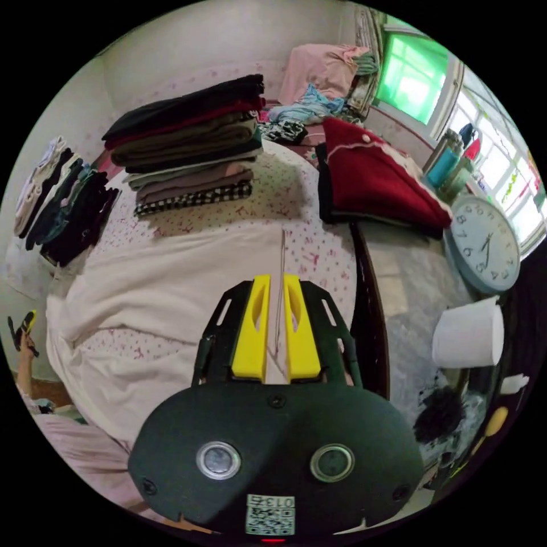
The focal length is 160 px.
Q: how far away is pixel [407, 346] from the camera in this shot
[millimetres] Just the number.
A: 217
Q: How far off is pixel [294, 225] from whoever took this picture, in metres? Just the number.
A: 0.350
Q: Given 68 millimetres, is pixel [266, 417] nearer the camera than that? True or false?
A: True.
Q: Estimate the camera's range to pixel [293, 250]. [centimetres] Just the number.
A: 32.5
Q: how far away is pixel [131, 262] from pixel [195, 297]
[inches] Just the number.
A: 9.2
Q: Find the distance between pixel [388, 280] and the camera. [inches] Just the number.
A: 10.4
